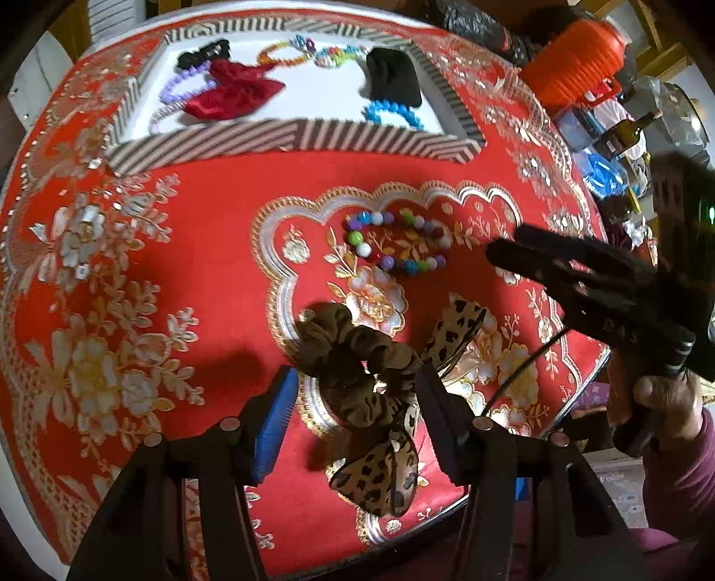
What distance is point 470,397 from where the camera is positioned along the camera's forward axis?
0.616 feet

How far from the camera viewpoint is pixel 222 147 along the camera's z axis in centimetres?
15.7

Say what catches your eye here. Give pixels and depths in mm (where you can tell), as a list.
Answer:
- purple bead bracelet (180, 90)
- red floral tablecloth (200, 187): 158 mm
- blue bead bracelet (391, 114)
- multicolour bead bracelet (395, 244)
- red bow (233, 94): 158 mm
- orange bead bracelet (281, 55)

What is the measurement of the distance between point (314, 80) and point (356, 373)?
277 millimetres

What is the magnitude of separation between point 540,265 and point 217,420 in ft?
0.660

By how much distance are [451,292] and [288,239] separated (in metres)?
0.125

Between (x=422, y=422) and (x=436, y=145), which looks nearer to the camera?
(x=422, y=422)

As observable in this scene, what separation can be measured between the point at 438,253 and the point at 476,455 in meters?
0.165

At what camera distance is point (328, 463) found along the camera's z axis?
5.75 inches

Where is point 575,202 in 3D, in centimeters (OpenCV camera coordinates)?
(38.7, -17.3, 35.1)

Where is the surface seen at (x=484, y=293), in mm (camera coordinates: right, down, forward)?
(107, -6, 215)

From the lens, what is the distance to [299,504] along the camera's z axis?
0.435ft

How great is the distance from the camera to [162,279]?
13.8 cm

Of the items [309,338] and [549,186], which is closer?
[309,338]

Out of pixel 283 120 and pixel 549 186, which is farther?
pixel 549 186

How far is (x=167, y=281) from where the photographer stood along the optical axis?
13.9cm

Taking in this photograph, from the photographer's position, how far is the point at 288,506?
0.130 m

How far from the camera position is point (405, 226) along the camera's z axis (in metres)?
0.202
